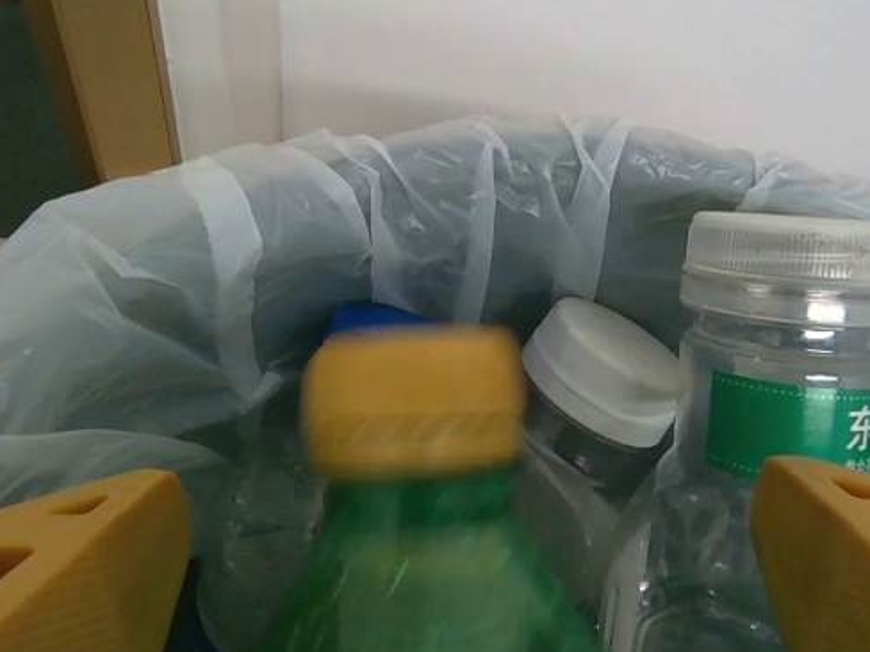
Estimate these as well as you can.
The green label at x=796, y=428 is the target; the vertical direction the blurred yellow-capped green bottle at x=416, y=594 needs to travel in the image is up.
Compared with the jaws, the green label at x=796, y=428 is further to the right in the image.
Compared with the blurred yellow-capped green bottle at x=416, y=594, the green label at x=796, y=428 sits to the right in the photo.
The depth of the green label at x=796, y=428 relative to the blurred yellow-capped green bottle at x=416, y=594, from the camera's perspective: farther.
